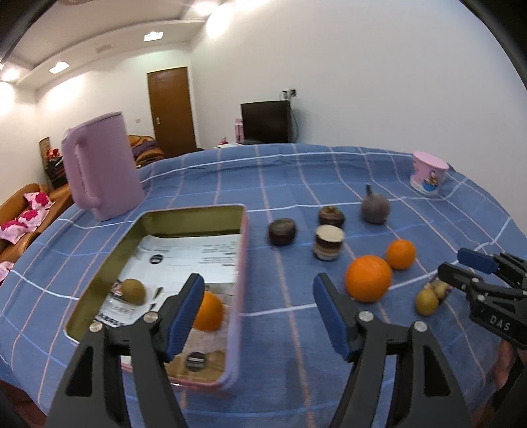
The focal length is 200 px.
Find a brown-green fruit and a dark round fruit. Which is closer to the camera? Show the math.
Brown-green fruit: pixel (132, 288), depth: about 16.3 cm
Dark round fruit: pixel (282, 229), depth: about 24.0 cm
Comparison: 16.3 < 24.0
Answer: brown-green fruit
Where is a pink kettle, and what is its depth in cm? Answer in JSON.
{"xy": [99, 164], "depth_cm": 28.8}
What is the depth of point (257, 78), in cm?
176.8
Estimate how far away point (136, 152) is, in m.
2.798
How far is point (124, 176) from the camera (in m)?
0.346
